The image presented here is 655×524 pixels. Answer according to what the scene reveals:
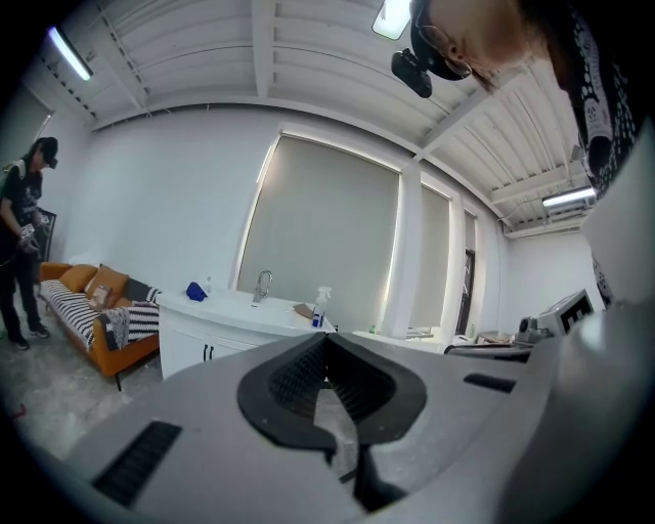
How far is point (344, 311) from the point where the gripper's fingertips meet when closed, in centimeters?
153.1

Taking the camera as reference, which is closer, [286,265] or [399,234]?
[286,265]

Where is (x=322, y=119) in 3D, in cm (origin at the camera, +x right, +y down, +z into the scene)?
(-2.1, -166.2, 146.9)

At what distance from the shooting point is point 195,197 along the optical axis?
111.1 centimetres

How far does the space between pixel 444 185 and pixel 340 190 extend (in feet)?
5.577

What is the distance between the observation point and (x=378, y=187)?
1.759m

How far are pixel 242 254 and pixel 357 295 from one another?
1.224 m

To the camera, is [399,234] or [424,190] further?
[424,190]

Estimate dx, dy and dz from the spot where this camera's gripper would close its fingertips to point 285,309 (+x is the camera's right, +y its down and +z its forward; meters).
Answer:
(-0.309, 0.336, 1.009)

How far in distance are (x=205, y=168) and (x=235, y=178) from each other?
0.373 m

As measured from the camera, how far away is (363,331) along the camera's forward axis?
158.8 cm

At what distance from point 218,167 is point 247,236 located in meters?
0.752

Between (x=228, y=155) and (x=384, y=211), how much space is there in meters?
1.812

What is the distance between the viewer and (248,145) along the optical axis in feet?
4.142

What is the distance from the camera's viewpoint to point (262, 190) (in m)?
1.431

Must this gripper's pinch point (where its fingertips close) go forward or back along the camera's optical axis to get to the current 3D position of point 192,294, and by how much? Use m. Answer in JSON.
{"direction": "forward", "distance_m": 0.685}

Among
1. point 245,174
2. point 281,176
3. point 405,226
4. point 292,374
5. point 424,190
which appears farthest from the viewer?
point 424,190

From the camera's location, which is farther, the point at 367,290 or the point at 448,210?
the point at 448,210

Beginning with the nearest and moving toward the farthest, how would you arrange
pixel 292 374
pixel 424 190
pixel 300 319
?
pixel 292 374 → pixel 300 319 → pixel 424 190

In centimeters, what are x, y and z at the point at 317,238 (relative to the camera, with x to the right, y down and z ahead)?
(-6.9, -19.4, 152.5)

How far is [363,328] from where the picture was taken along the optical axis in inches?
62.54

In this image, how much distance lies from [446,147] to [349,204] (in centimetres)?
168.7

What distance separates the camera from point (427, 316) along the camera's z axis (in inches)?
70.80

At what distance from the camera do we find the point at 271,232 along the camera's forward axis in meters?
1.421

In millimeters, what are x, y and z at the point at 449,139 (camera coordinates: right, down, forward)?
(1627, -1547, 1369)

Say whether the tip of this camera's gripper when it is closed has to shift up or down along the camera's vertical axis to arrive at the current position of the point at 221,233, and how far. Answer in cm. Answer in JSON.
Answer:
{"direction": "up", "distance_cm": 26.0}

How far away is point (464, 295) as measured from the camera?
2.198m
